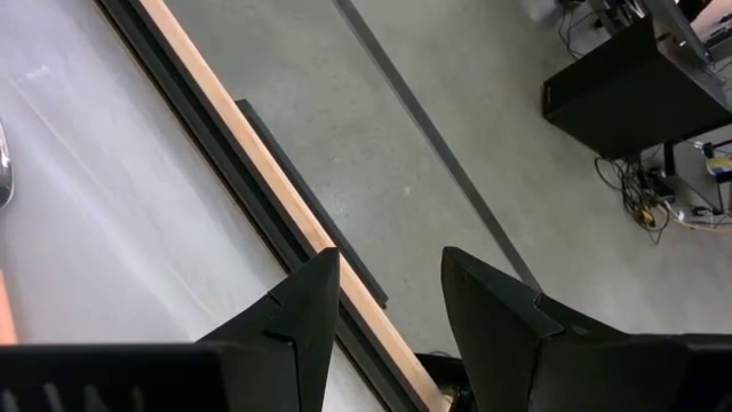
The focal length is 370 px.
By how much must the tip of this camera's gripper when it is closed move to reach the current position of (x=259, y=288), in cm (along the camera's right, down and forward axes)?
(-7.8, 3.7, 13.3)

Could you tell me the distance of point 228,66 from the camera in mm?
1248

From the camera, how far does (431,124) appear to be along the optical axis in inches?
63.89

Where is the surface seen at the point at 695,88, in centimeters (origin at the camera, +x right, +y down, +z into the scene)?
(149.8, -51.5, 166.6)

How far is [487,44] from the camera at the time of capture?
2024 millimetres

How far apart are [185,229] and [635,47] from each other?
2.07 metres

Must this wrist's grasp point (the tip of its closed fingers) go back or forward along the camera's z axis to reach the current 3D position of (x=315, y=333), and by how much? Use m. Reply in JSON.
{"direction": "back", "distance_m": 0.035}

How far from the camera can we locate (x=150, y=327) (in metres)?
0.21

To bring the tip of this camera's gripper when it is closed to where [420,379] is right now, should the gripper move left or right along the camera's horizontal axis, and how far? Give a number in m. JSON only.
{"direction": "right", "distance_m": 0.030}

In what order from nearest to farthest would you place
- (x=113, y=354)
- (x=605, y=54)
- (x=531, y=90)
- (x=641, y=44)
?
(x=113, y=354) < (x=641, y=44) < (x=605, y=54) < (x=531, y=90)

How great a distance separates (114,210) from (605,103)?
2.17 meters

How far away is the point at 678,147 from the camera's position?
2384 millimetres

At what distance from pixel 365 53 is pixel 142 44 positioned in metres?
1.44

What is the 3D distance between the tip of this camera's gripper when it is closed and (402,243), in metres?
1.25

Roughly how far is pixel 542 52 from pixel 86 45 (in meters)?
2.52

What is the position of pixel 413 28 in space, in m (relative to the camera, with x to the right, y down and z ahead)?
(0.239, -0.835, 1.776)

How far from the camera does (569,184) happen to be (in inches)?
77.01

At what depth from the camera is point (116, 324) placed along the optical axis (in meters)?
0.20

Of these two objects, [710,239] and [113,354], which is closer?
[113,354]

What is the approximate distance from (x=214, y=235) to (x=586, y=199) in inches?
85.47

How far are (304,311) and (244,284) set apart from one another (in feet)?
0.60

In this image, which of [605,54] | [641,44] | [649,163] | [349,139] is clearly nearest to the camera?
[349,139]

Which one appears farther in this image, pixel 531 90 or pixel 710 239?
pixel 710 239

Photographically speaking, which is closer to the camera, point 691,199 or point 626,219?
point 626,219

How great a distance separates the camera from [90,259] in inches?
8.08

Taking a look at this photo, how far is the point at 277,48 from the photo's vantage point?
1372 millimetres

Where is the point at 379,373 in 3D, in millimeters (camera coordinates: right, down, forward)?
(11, 115, 252)
